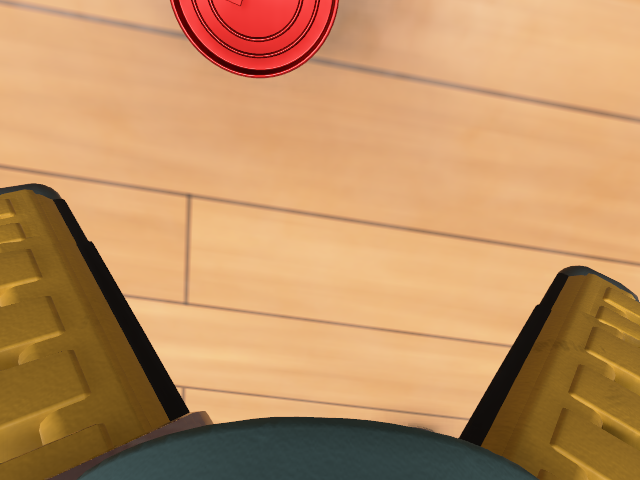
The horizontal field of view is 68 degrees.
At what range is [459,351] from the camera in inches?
15.83

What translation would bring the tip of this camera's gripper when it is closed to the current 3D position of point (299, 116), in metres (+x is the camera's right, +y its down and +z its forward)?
(-0.011, -0.084, 0.170)

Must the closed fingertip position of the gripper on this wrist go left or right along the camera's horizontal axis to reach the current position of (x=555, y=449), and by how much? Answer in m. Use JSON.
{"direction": "right", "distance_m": 0.035}

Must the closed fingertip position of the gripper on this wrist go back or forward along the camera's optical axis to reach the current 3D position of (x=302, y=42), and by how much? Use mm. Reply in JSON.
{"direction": "forward", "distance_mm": 65}

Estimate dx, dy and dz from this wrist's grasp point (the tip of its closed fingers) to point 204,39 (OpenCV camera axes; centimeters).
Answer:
(-4.3, -8.6, 6.5)

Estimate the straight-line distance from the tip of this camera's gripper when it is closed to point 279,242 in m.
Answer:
0.223

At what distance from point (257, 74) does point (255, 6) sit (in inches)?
0.94

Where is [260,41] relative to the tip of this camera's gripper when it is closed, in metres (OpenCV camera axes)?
(-0.021, -0.086, 0.065)

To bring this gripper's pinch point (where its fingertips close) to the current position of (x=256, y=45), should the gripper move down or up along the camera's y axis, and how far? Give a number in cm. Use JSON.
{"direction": "up", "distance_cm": 8.4}

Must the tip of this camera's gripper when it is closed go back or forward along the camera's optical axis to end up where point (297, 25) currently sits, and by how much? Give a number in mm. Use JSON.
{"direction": "forward", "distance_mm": 62}

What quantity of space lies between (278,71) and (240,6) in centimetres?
2.6

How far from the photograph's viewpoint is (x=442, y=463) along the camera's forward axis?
4.3cm

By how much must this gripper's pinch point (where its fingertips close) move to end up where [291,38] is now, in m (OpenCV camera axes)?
(-0.009, -0.087, 0.064)

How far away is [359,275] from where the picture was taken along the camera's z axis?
356mm

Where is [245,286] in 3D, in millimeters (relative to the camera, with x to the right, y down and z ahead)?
(-57, 35, 362)

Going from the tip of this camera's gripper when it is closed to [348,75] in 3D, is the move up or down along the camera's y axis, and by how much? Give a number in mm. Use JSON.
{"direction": "up", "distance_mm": 104}

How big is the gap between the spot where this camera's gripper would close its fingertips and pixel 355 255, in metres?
0.230

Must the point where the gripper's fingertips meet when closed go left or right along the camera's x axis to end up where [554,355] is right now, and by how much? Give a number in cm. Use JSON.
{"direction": "right", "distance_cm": 4.3}

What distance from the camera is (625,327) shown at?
0.311ft

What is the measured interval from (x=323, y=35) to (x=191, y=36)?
0.050 meters
